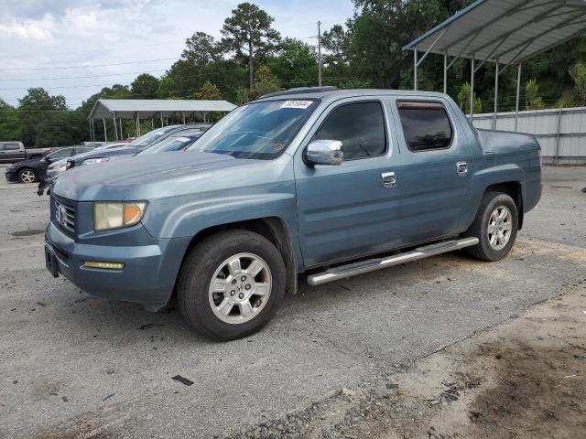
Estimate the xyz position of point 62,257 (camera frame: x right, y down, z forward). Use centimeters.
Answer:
(-171, 28, 376)

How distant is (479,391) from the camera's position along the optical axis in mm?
3066

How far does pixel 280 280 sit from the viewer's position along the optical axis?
3.96 metres

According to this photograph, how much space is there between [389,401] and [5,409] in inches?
88.7

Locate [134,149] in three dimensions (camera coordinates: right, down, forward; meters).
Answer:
(-3.73, -1.65, 11.92)

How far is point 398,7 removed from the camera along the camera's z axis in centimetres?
3497

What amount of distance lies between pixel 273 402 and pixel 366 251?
193 cm

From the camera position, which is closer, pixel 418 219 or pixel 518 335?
pixel 518 335

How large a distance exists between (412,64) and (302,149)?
3603cm

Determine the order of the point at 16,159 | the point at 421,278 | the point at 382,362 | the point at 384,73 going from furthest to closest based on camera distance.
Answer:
1. the point at 384,73
2. the point at 16,159
3. the point at 421,278
4. the point at 382,362

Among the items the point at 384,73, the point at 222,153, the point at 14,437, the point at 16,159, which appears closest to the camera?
the point at 14,437

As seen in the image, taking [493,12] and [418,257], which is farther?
[493,12]

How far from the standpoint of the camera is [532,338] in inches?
150

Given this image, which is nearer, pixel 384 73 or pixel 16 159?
pixel 16 159

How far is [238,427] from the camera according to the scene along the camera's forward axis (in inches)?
108

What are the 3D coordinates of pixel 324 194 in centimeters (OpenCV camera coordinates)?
(26, -20, 413)

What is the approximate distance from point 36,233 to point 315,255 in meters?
6.19

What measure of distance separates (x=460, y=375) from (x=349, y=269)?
135 cm

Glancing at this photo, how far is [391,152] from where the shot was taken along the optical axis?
4602mm

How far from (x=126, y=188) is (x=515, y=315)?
3.27 meters

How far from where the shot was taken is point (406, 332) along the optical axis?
3.96 meters

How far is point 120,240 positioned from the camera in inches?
135

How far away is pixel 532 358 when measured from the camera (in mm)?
3492
